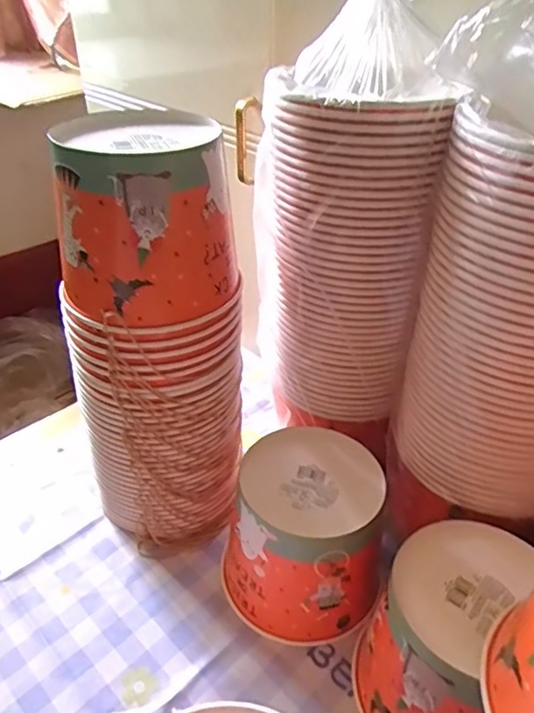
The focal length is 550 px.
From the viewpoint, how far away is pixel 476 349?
0.39m

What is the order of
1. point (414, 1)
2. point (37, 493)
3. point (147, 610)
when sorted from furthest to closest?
point (37, 493)
point (147, 610)
point (414, 1)

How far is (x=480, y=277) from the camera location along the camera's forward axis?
37.5cm

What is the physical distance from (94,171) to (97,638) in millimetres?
408

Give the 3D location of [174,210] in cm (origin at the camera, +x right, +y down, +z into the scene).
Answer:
(-6.9, -10.8, 41.3)

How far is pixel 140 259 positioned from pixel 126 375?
10.6cm

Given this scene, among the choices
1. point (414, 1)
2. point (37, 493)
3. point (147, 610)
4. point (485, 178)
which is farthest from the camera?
point (37, 493)

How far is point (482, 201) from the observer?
0.35m

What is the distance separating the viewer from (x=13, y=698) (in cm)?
46.4

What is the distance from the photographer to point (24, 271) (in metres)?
1.11

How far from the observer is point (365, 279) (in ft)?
1.56

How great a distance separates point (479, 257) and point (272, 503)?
0.26 m

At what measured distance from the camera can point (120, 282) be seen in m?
0.43

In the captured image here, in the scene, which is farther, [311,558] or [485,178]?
[311,558]

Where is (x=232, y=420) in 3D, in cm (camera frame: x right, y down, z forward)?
(-3.5, 6.6, 56.7)

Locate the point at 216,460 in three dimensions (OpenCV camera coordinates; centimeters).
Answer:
(-5.2, 10.7, 57.0)

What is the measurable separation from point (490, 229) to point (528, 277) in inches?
1.54

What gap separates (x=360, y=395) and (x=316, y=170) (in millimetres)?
224

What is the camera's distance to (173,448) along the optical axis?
1.739 feet

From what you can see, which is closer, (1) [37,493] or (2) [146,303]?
(2) [146,303]

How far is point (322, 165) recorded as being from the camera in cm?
43.1

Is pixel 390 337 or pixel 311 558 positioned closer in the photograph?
pixel 311 558

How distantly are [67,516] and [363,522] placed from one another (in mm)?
343
